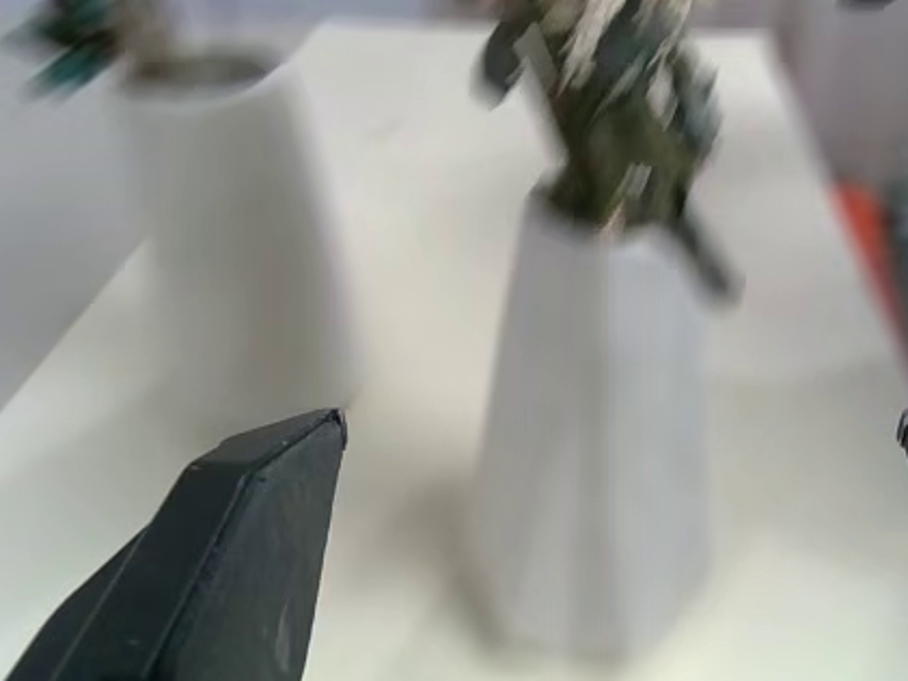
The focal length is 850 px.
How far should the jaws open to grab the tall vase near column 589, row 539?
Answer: 63 mm.
